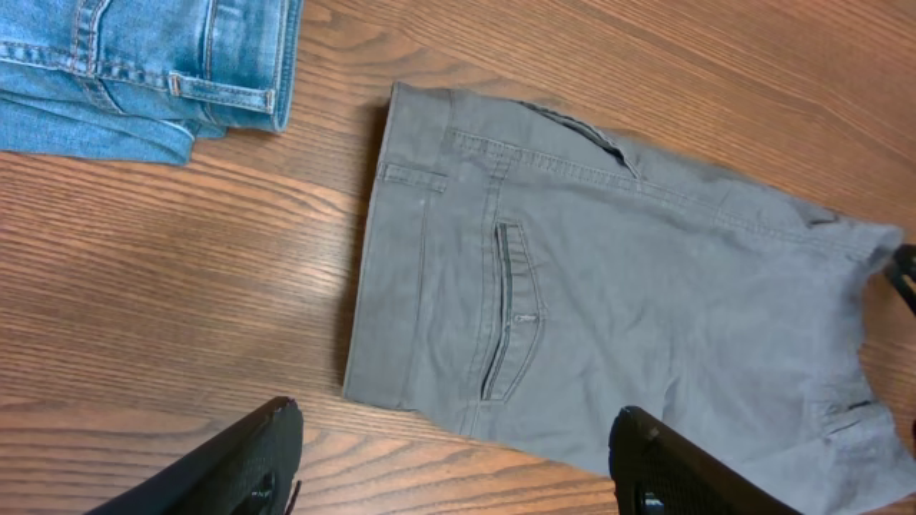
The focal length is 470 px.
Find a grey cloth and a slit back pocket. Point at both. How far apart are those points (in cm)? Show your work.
Grey cloth: at (596, 278), depth ≈ 37.4 cm
Slit back pocket: at (520, 316), depth ≈ 34.3 cm
Difference in the image plane ≈ 7.1 cm
Depth difference = 37.4 − 34.3 = 3.1 cm
Distance = √(difference in the image plane² + depth difference²) = √(7.1² + 3.1²) = 7.7 cm
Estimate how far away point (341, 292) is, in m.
0.320
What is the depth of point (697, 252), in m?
0.413
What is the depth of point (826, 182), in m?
0.487
